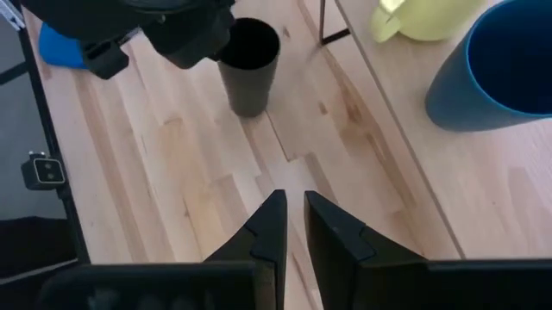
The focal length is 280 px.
Sideways direction for the dark blue cup seen at (511,96) to reach alignment with the gripper, in image terms: left.
To be horizontally centred in the photo, the yellow mug would need to move left.
To align with the gripper, the black cup seen at (250,52) must be shifted in the image frame to the right.
Vertical direction of the yellow mug from the dark blue cup seen at (511,96) in the frame: up
